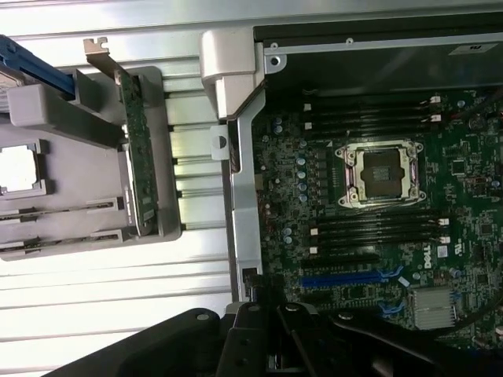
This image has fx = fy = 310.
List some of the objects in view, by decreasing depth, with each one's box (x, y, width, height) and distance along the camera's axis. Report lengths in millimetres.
1. gray plastic tray: [0, 67, 182, 188], 360 mm
2. blue plastic part: [301, 272, 86, 15], 354 mm
3. green computer motherboard: [253, 90, 250, 259], 354 mm
4. open computer chassis: [201, 13, 302, 336], 350 mm
5. blue plastic part: [378, 302, 27, 15], 349 mm
6. green expansion card: [116, 70, 41, 166], 310 mm
7. blue plastic part: [0, 35, 75, 62], 239 mm

